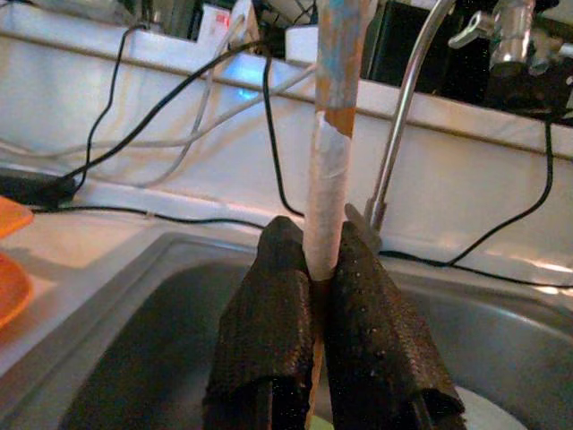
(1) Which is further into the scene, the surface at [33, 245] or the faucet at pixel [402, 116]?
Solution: faucet at pixel [402, 116]
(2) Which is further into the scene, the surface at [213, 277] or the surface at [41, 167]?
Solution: surface at [41, 167]
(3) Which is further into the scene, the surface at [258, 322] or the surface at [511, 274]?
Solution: surface at [511, 274]
